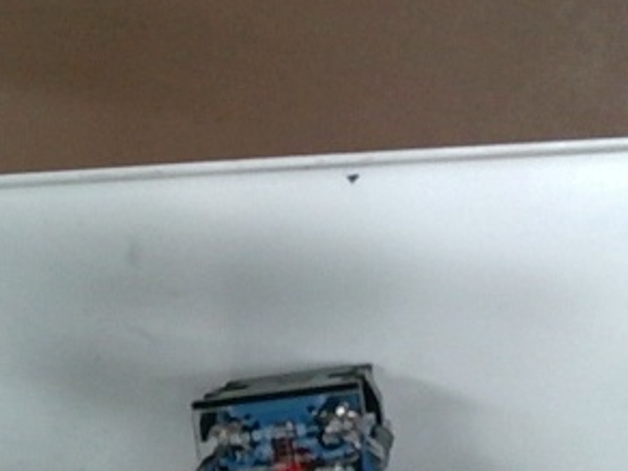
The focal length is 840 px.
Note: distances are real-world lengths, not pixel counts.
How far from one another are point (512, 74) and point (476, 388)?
0.23 m

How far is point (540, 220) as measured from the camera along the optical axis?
16.5 cm

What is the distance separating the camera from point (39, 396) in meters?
0.19

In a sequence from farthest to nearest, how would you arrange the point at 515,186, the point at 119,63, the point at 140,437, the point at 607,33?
1. the point at 119,63
2. the point at 607,33
3. the point at 140,437
4. the point at 515,186

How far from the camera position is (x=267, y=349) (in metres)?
0.17

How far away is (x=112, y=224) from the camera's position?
0.18 meters

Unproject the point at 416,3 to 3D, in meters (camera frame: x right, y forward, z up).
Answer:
(0.046, 0.374, 0.104)

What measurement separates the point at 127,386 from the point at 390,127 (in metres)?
0.23

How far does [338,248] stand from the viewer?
0.17m

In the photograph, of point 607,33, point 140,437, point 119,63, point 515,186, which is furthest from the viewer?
point 119,63

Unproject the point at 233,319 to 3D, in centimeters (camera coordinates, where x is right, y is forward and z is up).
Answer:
(-1.7, 17.5, -1.8)

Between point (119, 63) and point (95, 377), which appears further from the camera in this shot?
point (119, 63)

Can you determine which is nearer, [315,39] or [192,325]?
[192,325]

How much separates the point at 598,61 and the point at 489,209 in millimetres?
231

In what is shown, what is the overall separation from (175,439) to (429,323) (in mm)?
61

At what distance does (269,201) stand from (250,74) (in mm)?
227

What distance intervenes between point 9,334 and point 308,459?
7.6 centimetres

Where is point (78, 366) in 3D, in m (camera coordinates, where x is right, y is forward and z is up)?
(-0.052, 0.185, -0.029)

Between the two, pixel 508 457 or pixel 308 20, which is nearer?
pixel 508 457

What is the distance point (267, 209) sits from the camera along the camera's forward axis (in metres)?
0.17

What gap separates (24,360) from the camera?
188 mm

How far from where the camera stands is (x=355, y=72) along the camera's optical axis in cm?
38.0

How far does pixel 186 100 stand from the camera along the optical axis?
0.39 m
